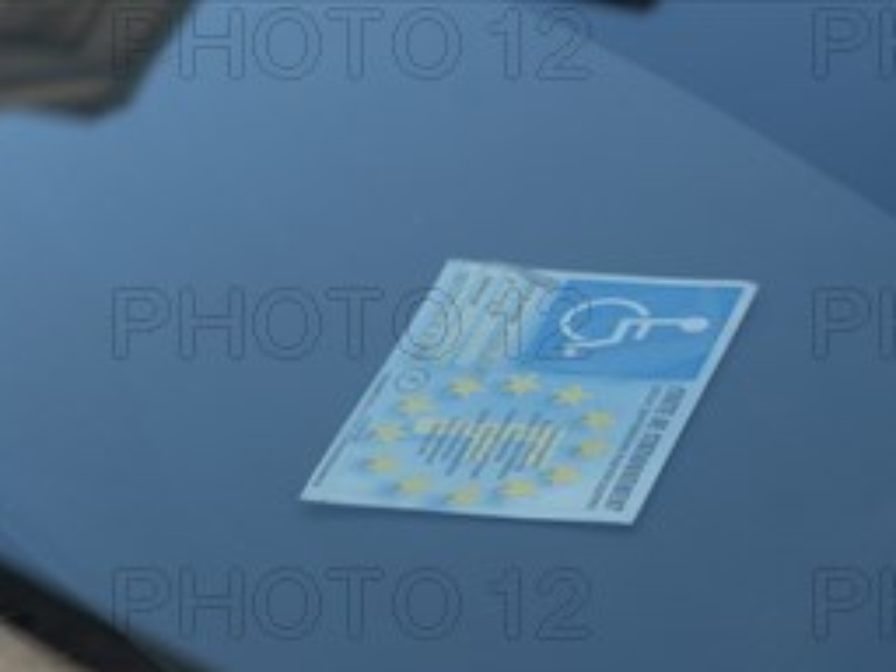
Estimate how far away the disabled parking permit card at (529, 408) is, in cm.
187.0
